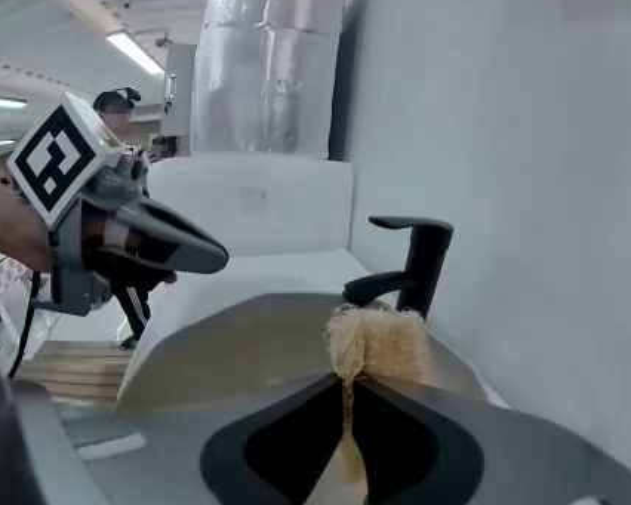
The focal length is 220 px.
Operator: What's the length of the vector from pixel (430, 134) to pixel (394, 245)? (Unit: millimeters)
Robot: 214
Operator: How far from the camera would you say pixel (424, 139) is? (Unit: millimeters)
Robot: 327
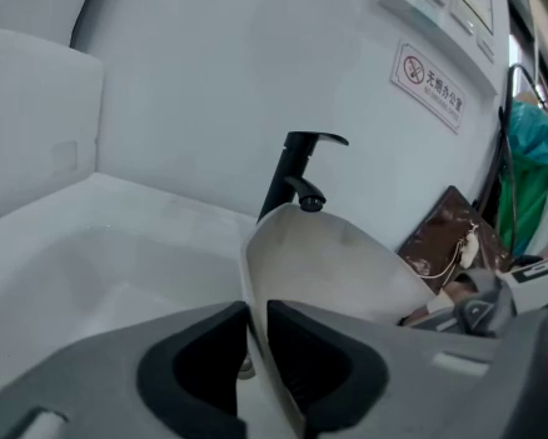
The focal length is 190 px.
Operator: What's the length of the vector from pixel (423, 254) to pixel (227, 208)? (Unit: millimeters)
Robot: 497
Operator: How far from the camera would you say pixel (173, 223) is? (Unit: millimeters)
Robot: 275
